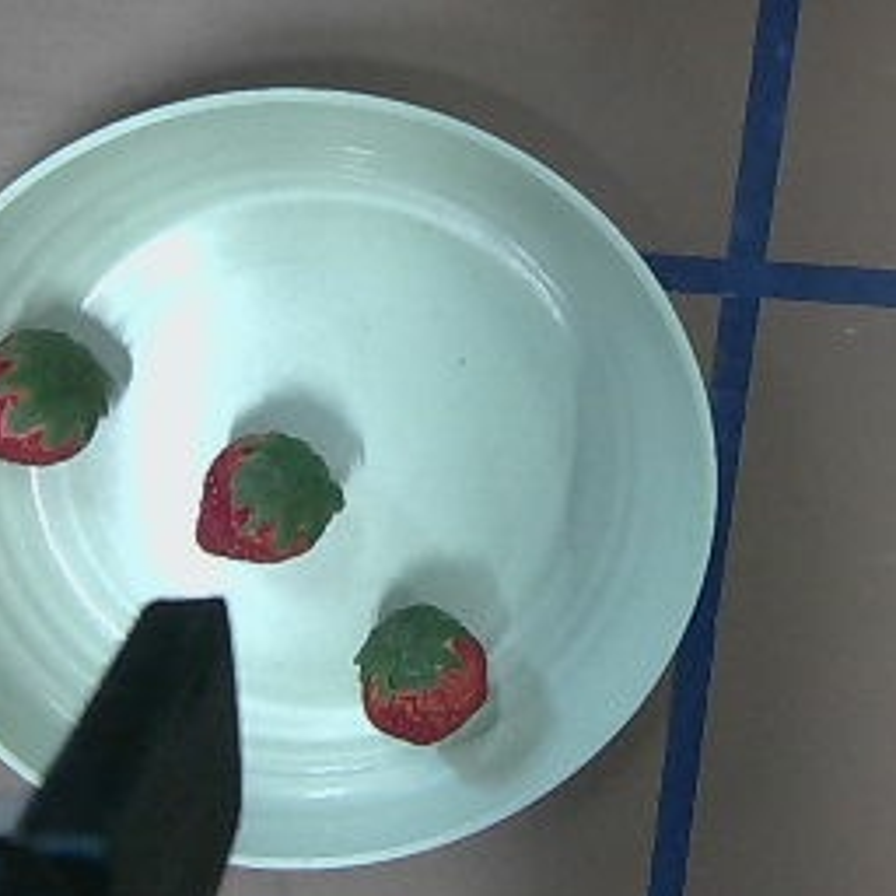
Not the length, the width: how wide is the strawberry near (418, 659), in meters?
Maybe 0.031 meters.
What is the distance between the strawberry near (418, 659) and the plate near (355, 274), measured point to point, in meters?
My estimate is 0.095 meters.
